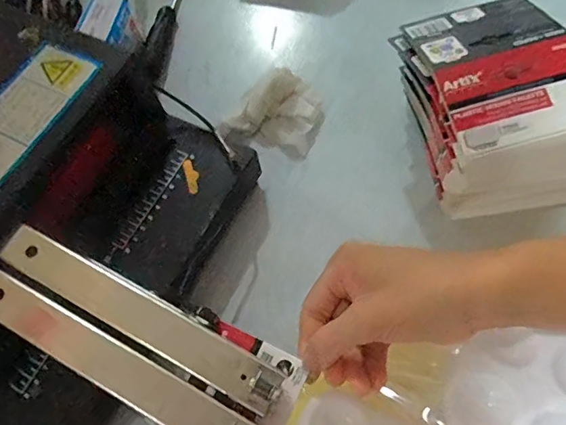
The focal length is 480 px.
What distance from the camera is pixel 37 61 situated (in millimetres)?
351

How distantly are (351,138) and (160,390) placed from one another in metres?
0.282

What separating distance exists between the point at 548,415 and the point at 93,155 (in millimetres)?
332

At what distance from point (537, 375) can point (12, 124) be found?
36.3 centimetres

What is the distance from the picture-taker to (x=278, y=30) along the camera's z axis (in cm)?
51.3

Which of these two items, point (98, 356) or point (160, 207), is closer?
point (98, 356)

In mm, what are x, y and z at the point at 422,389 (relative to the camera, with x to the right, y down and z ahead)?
(84, 107, 292)

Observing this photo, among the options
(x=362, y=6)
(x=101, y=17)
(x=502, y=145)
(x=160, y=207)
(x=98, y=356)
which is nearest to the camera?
(x=98, y=356)

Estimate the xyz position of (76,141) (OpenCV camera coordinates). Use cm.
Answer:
(-14.6, -5.1, 34.3)

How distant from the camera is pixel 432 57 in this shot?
0.341 metres

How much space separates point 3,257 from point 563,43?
394 mm

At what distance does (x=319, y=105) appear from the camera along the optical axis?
0.456 meters

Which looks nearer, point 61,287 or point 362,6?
point 61,287

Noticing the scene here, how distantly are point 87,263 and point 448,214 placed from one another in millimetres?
274

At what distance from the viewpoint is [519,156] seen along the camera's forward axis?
332 millimetres

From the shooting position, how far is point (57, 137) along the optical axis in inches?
13.09

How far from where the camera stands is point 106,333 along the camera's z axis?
280 millimetres

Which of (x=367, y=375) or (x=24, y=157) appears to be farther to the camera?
(x=24, y=157)

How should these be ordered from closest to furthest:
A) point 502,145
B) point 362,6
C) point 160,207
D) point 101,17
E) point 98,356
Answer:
point 98,356 < point 502,145 < point 160,207 < point 101,17 < point 362,6

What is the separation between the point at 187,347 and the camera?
27.5 centimetres

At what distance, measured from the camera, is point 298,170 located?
43.4cm

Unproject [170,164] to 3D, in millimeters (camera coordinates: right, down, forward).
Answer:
(-91, -38, 389)

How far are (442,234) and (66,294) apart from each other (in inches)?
10.89
